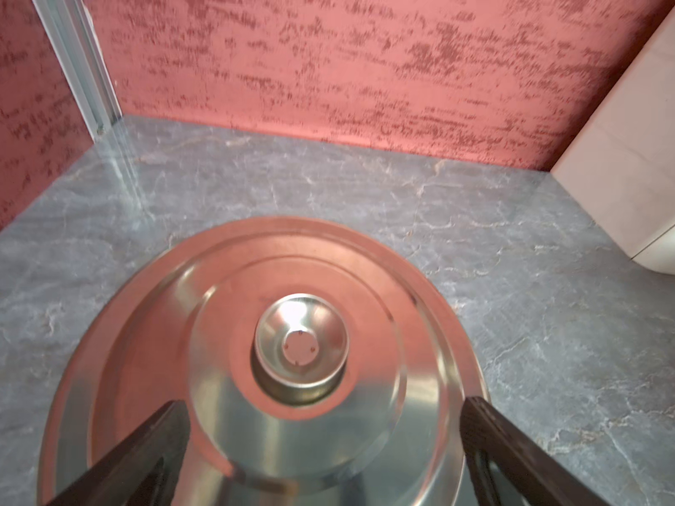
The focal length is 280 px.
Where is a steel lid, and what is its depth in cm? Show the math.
Pixel: (281, 322)
Edges: (70, 361), (476, 361)
Apparent size = 476 − 70 = 406 px
True size ≈ 26.4 cm
Depth = focal length × true size / apparent size = 280 × 26.4 / 406 = 18.2 cm
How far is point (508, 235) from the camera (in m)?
0.316
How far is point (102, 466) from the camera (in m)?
0.067
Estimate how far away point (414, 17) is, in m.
0.333
